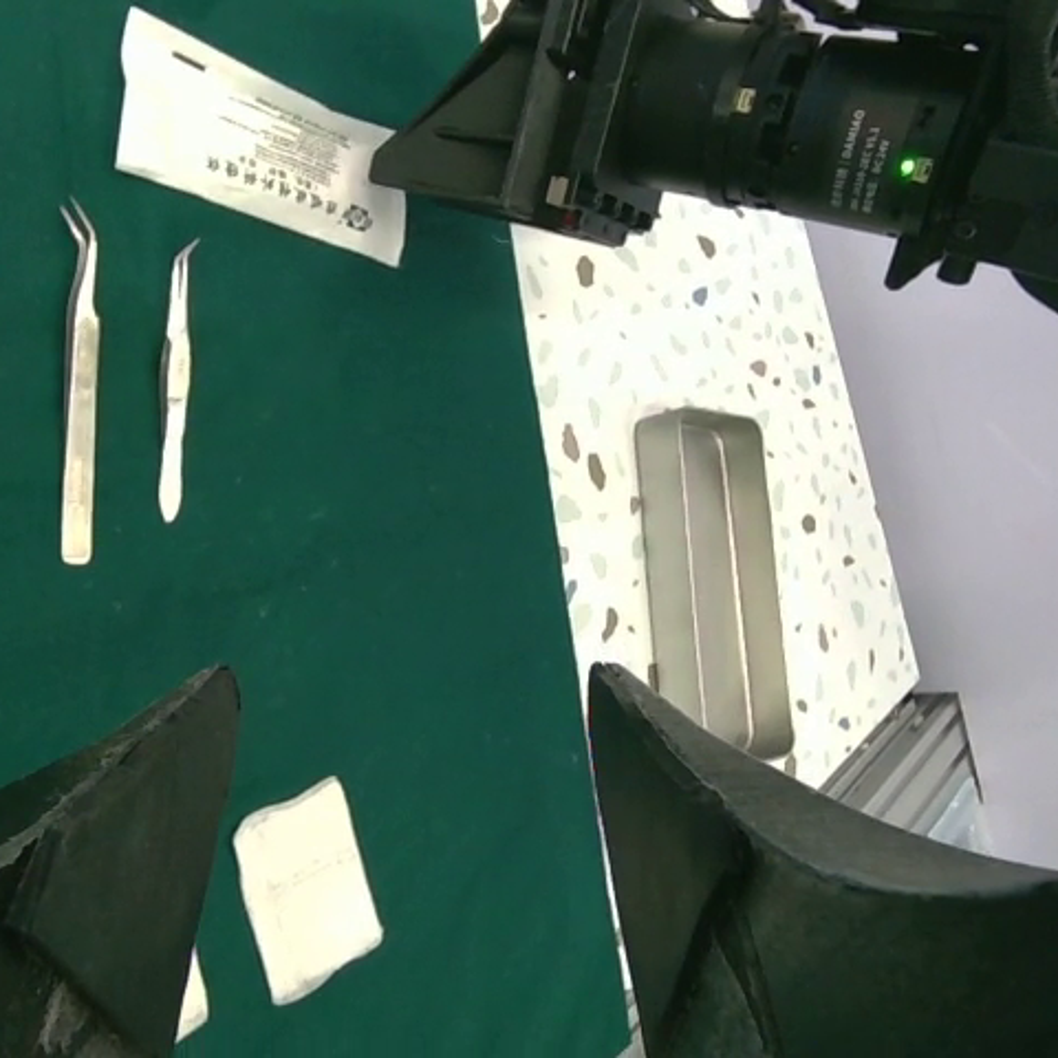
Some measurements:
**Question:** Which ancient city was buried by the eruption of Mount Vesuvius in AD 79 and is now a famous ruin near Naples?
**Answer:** The city was Pompeii.

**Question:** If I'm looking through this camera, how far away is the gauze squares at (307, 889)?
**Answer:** Approximately 0.320m.

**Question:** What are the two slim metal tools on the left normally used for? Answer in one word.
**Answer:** Gripping

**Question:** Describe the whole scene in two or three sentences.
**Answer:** A dark green cloth covers much of a white speckled table, with two pairs of metal tweezers, a printed white packet and white folded pads lying on it. An empty metal tray sits on the bare part of the table to the right. Dark gripper jaws come in from the bottom, and another black robotic gripper reaches in from the top right over the packet.

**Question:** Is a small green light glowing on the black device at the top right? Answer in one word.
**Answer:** Yes

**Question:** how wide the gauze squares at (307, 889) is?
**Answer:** Approximately 0.049m.

